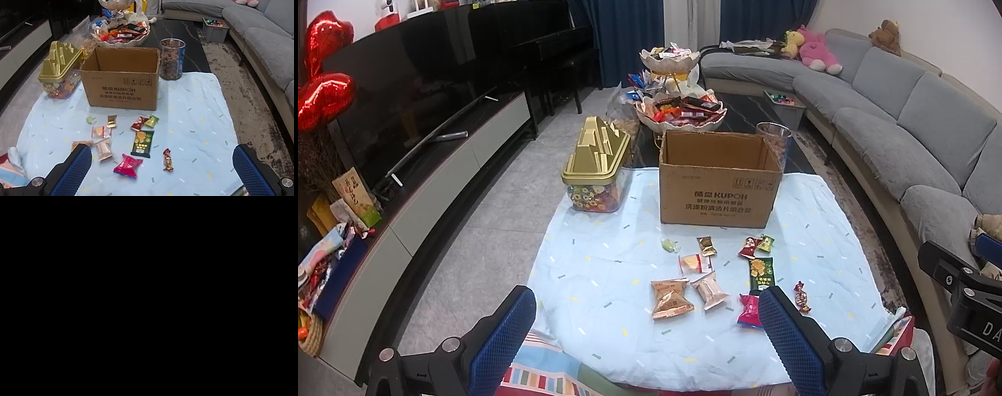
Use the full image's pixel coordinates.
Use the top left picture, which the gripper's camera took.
How far off is the pink packet seen at (x=128, y=166) from whoever took this picture?
=> 0.388 m
How far off is the twisted candy seen at (x=168, y=160) from whoever took this picture?
=> 0.419 m
How far off is the dark green packet seen at (x=143, y=143) from whoever took this picture?
=> 0.464 m
How far off is the cardboard box seen at (x=122, y=82) from whoever took this picture?
=> 0.490 m
Could you tell me the width of the dark green packet seen at (x=143, y=143)?
=> 0.048 m
